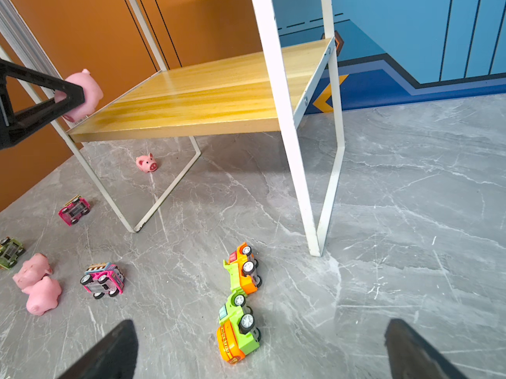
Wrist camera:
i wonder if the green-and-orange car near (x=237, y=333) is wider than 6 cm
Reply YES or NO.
NO

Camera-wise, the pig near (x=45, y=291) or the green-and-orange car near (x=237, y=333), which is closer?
The nearer one is the green-and-orange car.

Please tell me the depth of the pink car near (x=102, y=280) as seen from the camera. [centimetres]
It's roughly 31.1 cm from the lens.

